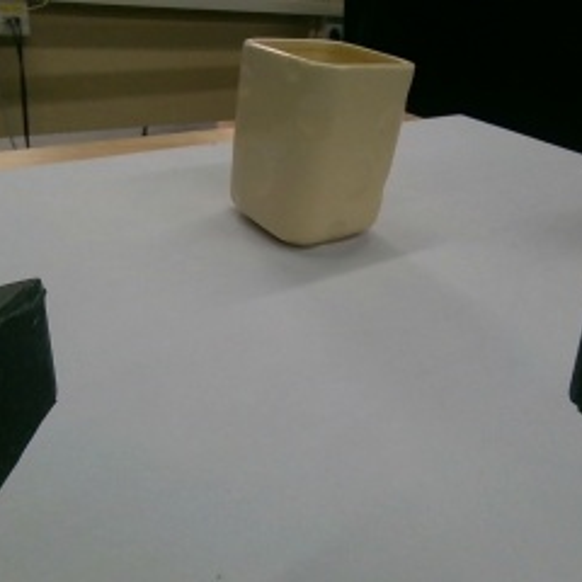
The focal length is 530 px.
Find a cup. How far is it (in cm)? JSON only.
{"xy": [323, 88], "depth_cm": 27.7}
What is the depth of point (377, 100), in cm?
29.6
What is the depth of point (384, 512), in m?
0.18
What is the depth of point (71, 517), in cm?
16.8
